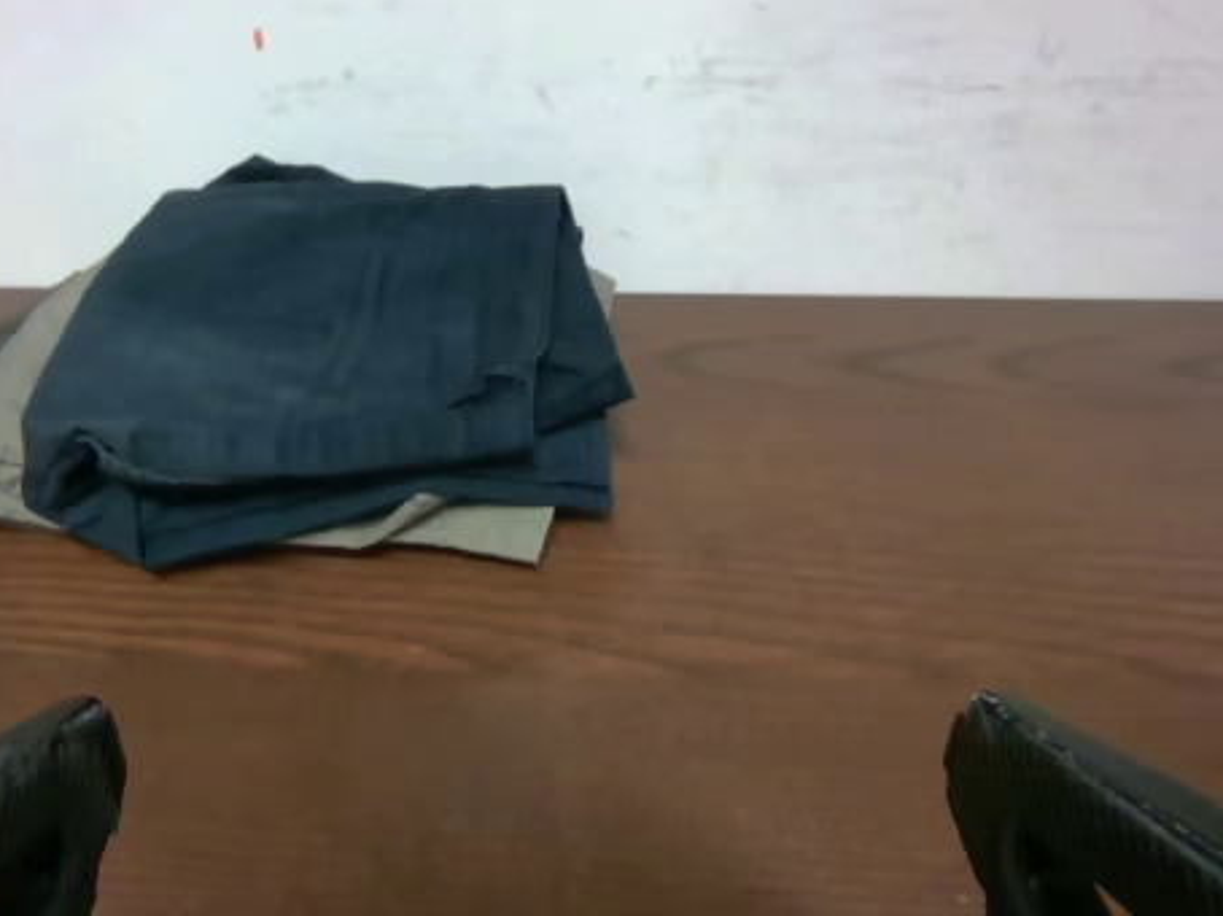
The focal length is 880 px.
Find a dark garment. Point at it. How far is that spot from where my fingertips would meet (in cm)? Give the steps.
Where the fingertips would meet: pixel (531, 741), depth ~ 9.5 cm
Dark garment: pixel (338, 348), depth ~ 39.3 cm
Forward = object depth - fingertip depth = 39.3 - 9.5 = 29.8 cm
Right of the fingertips ~ -9.0 cm
Down from the fingertips ~ -7.1 cm
Straight-line distance = sqrt(forward**2 + right**2 + down**2) = sqrt(29.8**2 + (-9.0)**2 + (-7.1)**2) = 31.9 cm
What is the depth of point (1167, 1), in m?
0.50
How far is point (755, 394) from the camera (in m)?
0.49
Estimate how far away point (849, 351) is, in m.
0.53
